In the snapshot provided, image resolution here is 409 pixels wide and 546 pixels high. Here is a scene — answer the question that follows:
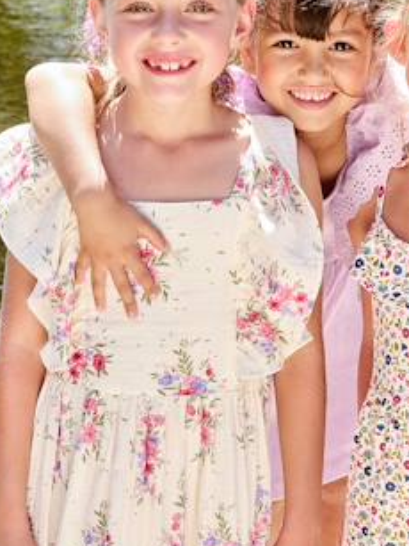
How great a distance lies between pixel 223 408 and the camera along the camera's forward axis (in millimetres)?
2272

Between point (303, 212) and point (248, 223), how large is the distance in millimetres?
85

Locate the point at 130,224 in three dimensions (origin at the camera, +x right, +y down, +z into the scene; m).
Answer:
(-0.09, -0.06, 2.23)

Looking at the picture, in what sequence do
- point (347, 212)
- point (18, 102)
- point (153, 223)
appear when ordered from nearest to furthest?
point (153, 223)
point (347, 212)
point (18, 102)

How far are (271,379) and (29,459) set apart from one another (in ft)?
1.10

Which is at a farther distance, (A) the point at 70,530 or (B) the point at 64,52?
(B) the point at 64,52

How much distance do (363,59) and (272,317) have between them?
52 cm

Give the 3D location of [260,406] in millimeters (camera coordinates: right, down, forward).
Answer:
(72, 172, 2325)

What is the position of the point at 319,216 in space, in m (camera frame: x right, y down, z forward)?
(0.15, -0.08, 2.44)

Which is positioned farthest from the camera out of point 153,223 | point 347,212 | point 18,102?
point 18,102

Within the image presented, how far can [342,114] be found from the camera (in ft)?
8.81

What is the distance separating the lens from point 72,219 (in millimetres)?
2298

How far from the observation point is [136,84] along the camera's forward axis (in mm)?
2274

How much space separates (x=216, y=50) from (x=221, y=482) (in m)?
0.54

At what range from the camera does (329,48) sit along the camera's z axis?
2.62 m

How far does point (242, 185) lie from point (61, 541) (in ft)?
1.66

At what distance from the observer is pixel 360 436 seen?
2380mm

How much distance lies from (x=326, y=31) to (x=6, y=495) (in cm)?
81

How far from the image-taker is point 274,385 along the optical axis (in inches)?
93.7

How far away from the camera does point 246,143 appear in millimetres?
2344

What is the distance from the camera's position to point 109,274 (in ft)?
7.41

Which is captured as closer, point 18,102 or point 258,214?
point 258,214

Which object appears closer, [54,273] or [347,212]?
[54,273]
